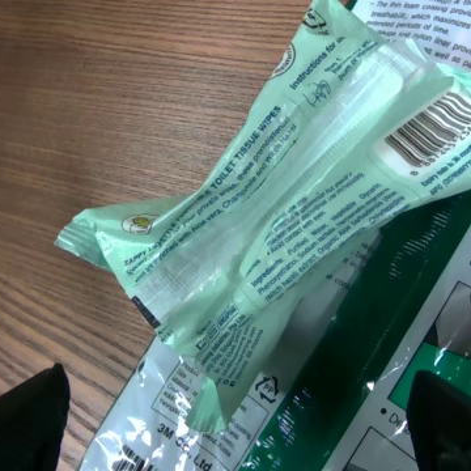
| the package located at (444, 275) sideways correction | 2.3 inches right. |
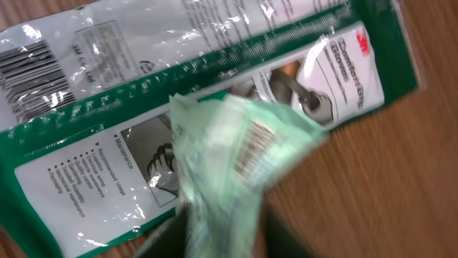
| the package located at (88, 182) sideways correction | 3.1 inches left. |
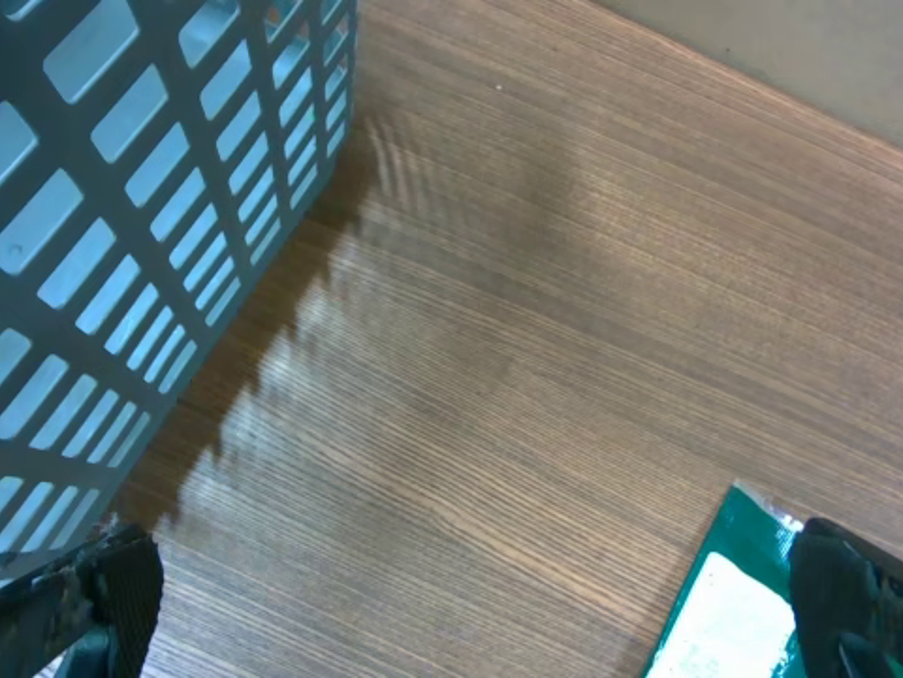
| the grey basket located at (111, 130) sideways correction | 3.7 inches left. |
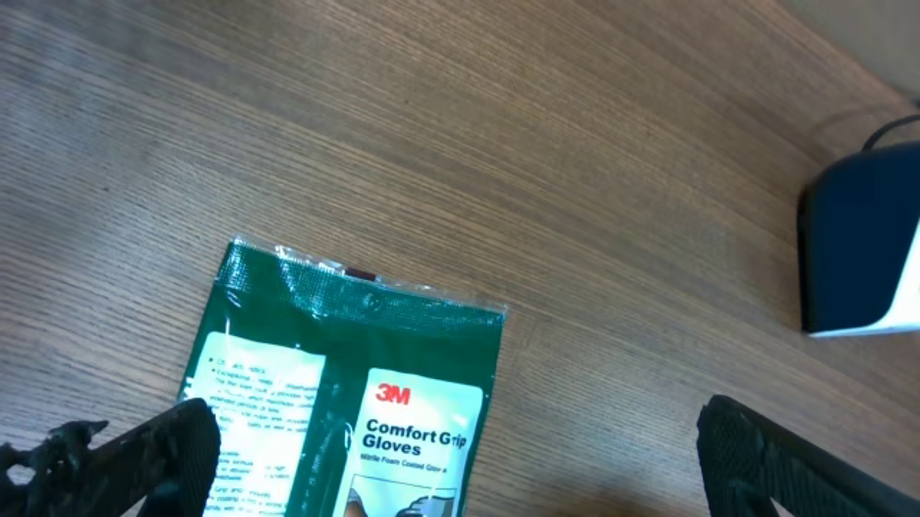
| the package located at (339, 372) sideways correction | 2.1 inches left. |
